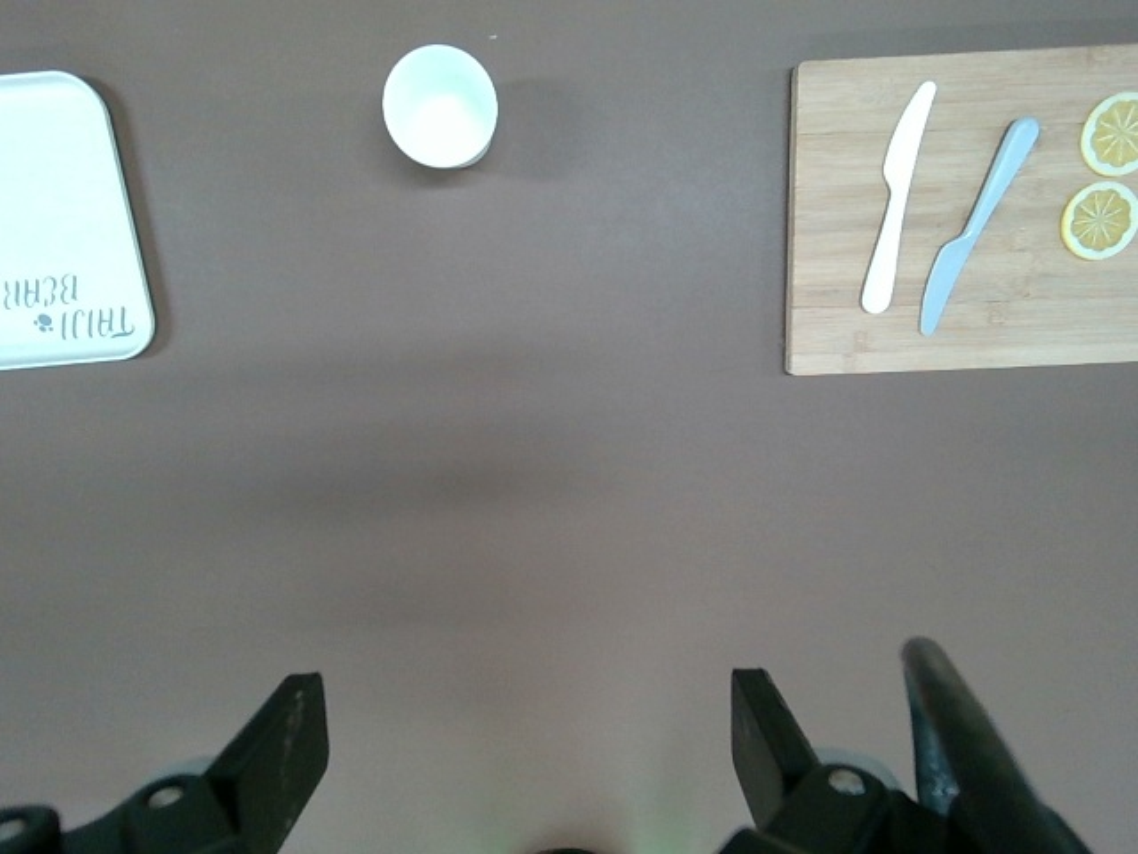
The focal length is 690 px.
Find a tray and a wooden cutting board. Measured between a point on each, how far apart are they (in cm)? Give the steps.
Tray: at (63, 161), depth ≈ 53.8 cm
Wooden cutting board: at (838, 267), depth ≈ 54.7 cm
Difference in the image plane ≈ 62.0 cm
Depth difference = 54.7 − 53.8 = 0.9 cm
Straight-line distance = √(difference in the image plane² + depth difference²) = √(62.0² + 0.9²) = 62.0 cm
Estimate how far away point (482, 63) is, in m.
0.526
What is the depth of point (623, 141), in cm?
53.7
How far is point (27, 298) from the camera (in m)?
0.562
